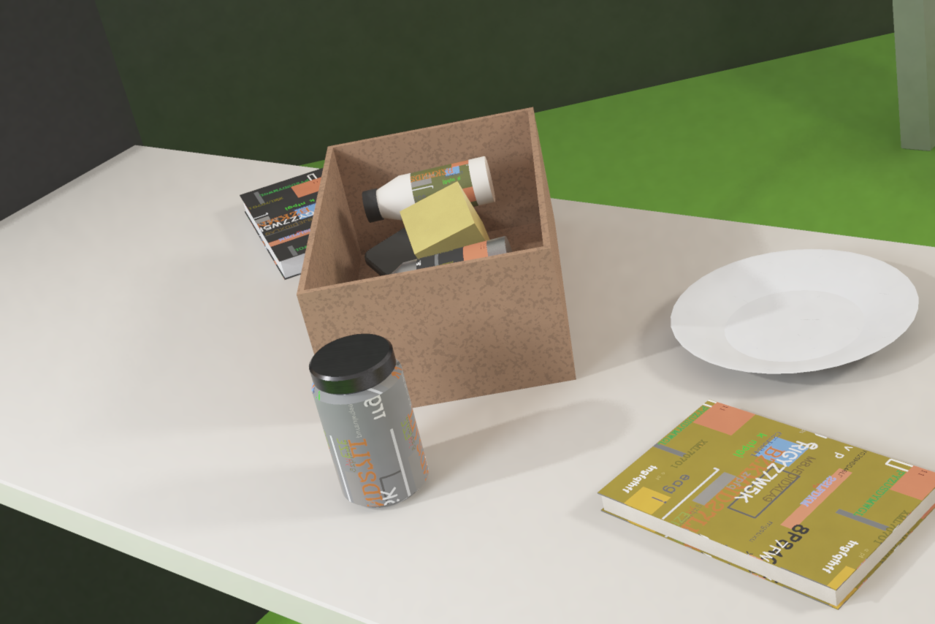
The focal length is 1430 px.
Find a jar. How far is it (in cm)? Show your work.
Location: (368, 420)
Opposite edges: (345, 336), (390, 505)
Apparent size = sqrt((390 - 345)**2 + (505 - 336)**2) = 175 px
Physical size ~ 12.7 cm
Depth = focal length * physical size / apparent size = 1430 * 12.7 / 175 = 103.8 cm
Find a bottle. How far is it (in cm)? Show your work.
Location: (427, 185)
Opposite edges: (363, 207), (491, 178)
Apparent size = sqrt((491 - 363)**2 + (207 - 178)**2) = 131 px
Physical size ~ 12.1 cm
Depth = focal length * physical size / apparent size = 1430 * 12.1 / 131 = 132.1 cm
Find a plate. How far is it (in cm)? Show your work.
Location: (794, 311)
Opposite edges: (671, 325), (918, 297)
Apparent size = sqrt((918 - 671)**2 + (325 - 297)**2) = 249 px
Physical size ~ 19.1 cm
Depth = focal length * physical size / apparent size = 1430 * 19.1 / 249 = 109.7 cm
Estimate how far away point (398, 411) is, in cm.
101.4
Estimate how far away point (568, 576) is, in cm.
93.7
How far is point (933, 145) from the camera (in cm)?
309.5
